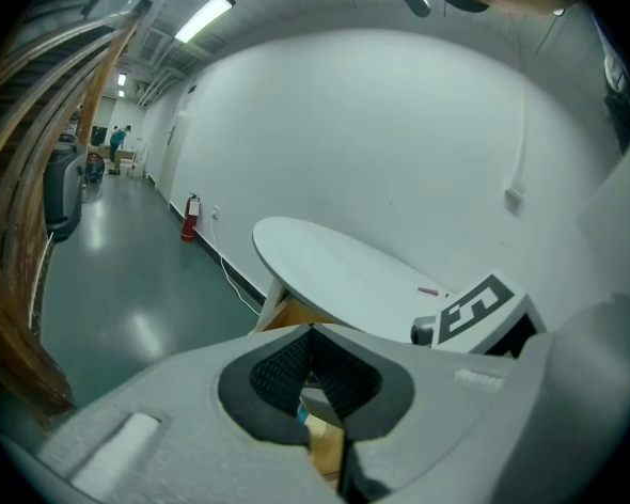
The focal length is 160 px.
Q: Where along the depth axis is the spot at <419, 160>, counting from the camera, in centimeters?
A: 60.8cm
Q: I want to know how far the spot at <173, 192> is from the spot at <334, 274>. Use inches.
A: 100.4in
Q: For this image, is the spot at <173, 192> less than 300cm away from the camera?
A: yes
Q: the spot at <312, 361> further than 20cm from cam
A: no
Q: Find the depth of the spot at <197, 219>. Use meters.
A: 1.399m
